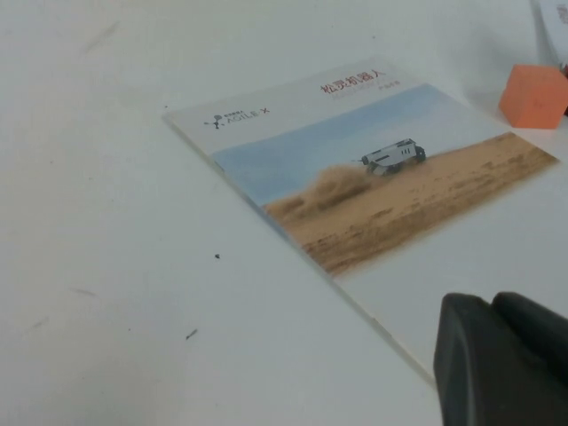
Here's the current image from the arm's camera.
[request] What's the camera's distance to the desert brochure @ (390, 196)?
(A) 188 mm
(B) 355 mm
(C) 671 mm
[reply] B
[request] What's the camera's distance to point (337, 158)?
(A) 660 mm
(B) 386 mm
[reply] B
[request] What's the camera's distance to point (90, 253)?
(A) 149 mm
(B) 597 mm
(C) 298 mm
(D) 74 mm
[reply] C
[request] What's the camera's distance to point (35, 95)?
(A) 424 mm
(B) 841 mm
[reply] A
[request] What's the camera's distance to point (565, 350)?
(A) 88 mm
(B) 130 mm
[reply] A
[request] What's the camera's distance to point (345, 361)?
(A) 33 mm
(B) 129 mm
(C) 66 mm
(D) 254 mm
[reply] D
